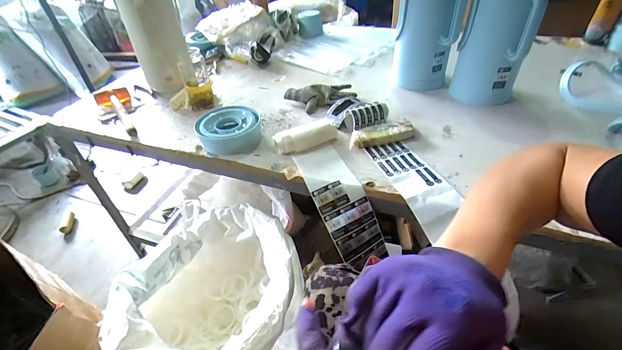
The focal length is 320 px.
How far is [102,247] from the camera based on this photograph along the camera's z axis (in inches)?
51.70

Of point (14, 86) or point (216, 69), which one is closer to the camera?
point (216, 69)

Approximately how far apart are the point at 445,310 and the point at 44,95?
2.720 metres

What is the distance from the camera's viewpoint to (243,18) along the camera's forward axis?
1234mm

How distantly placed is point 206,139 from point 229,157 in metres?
0.065

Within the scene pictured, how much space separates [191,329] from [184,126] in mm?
500

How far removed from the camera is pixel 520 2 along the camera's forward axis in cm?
68.4

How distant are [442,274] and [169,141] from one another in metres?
0.760

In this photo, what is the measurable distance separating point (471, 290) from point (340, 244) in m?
0.441

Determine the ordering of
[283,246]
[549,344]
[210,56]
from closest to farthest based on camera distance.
[283,246] < [549,344] < [210,56]

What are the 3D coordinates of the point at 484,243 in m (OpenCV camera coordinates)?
(0.154, 0.061, 0.283)

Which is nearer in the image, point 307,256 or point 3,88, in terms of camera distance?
point 307,256

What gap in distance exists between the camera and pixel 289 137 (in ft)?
2.325

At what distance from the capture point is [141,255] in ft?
4.094

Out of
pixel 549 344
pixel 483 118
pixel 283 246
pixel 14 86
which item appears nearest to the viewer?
pixel 283 246

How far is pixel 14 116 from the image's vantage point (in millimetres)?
1688

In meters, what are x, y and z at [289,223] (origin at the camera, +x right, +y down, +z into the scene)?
(-0.065, 0.151, 0.979)

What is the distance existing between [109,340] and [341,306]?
381mm

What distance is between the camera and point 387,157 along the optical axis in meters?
0.700

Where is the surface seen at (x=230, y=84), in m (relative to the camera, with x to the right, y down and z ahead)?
(-0.253, -0.287, 1.005)

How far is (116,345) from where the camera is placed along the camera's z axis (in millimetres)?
508

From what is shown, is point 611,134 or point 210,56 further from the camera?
point 210,56

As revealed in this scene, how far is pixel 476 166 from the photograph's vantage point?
0.680 meters
